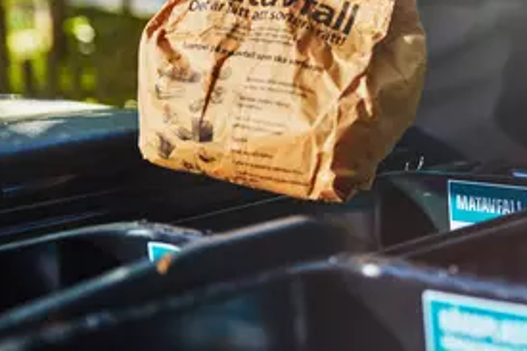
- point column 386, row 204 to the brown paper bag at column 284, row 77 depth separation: 0.20 meters
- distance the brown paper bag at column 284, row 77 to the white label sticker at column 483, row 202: 0.23 meters
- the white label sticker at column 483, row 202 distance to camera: 1.46 meters
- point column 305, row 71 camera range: 1.31 meters
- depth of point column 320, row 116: 1.30 meters
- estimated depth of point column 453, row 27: 1.77 meters
